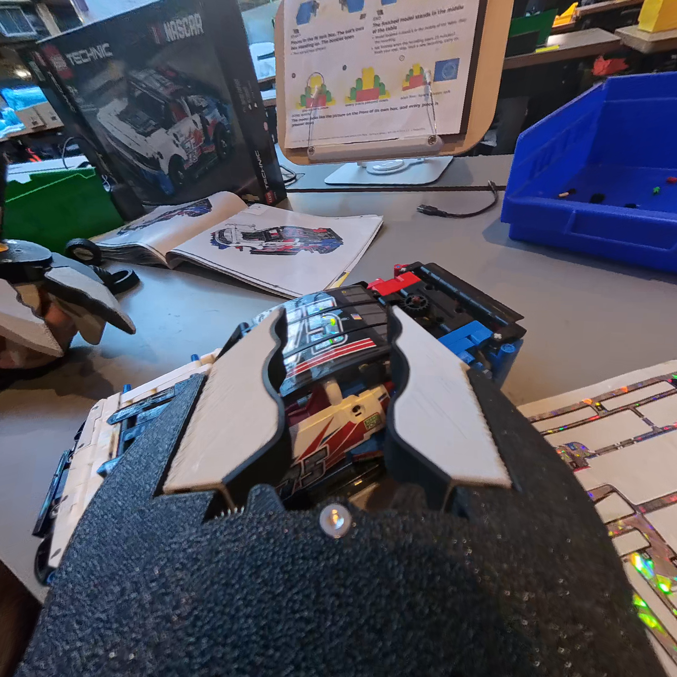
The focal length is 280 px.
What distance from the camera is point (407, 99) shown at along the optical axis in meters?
0.41

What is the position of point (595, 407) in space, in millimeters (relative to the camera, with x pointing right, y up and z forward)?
(163, -44, 180)

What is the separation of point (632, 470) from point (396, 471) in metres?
0.17

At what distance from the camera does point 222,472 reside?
63 millimetres

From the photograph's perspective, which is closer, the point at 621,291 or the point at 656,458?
the point at 656,458

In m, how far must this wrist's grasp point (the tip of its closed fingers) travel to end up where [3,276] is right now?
0.29

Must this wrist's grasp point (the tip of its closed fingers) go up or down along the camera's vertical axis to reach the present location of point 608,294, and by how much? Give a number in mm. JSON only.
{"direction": "up", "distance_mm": 24}

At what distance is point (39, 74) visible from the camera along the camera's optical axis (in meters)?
0.51

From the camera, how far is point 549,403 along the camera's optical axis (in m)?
0.19

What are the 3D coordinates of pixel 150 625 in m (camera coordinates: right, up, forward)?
(-0.026, -0.040, 0.040)

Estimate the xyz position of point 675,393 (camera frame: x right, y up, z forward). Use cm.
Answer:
(21.0, -3.4, 17.7)

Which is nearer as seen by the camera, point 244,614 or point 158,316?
point 244,614

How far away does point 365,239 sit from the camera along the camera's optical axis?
1.246 feet

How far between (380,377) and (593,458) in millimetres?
128

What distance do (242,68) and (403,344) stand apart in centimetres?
51.3

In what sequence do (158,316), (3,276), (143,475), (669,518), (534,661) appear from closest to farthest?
(534,661), (143,475), (669,518), (3,276), (158,316)

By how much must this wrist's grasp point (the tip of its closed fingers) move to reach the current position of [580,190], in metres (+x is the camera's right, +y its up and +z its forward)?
(0.325, 0.185, 0.229)

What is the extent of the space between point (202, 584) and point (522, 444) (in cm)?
7.2

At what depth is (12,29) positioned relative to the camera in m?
4.38

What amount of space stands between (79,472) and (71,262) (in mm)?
223

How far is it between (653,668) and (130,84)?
0.73m

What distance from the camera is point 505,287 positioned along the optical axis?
0.896ft

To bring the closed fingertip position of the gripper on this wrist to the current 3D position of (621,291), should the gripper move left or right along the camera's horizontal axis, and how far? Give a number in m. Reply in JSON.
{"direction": "right", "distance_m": 0.245}

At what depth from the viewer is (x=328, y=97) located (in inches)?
17.75

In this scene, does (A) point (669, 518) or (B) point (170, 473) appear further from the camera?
(A) point (669, 518)

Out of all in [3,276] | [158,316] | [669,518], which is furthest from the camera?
[158,316]

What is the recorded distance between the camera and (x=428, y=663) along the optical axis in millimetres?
37
